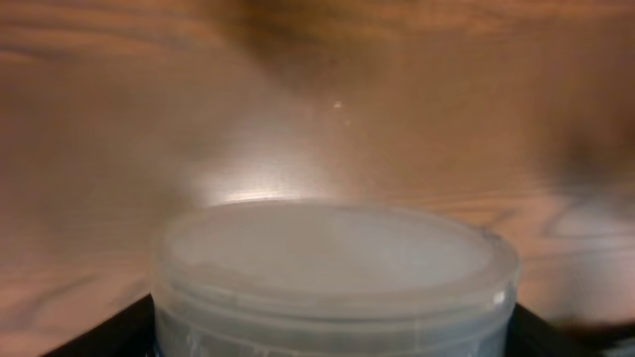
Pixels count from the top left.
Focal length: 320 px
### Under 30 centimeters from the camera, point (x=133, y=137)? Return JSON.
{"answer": true}

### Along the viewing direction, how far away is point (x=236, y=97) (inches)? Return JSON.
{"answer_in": 9.9}

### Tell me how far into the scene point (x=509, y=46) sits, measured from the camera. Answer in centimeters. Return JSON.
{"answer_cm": 27.2}

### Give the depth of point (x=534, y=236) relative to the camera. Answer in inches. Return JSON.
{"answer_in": 13.7}

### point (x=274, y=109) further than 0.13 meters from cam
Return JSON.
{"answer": true}

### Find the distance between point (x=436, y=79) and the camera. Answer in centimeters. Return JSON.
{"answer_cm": 27.2}

